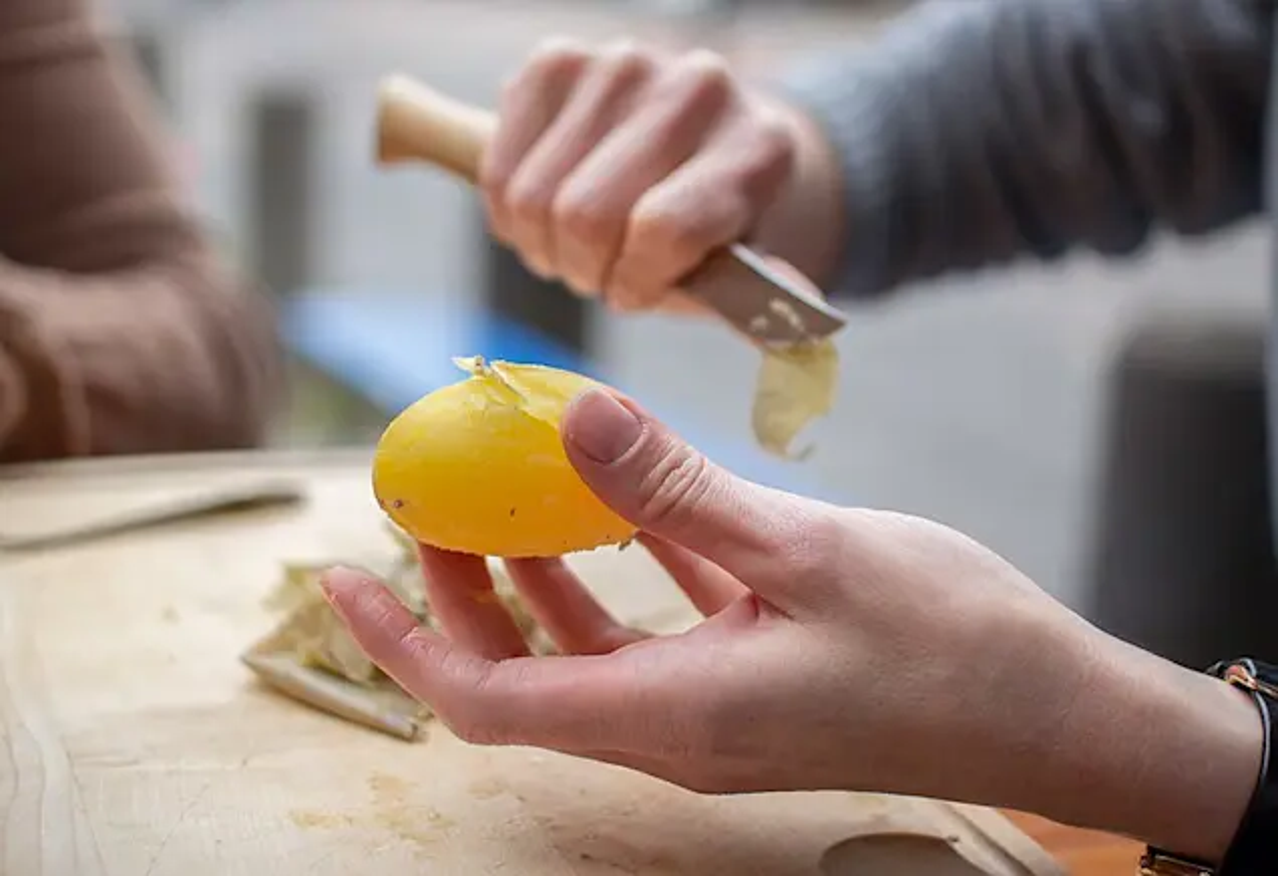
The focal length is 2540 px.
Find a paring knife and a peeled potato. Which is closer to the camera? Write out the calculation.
Paring knife: at (710, 280), depth ~ 70.3 cm
Peeled potato: at (493, 467), depth ~ 54.6 cm
Compare the depths: 54.6 < 70.3
Answer: peeled potato
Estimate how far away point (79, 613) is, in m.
0.675
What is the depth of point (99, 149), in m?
0.933
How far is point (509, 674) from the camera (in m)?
0.513
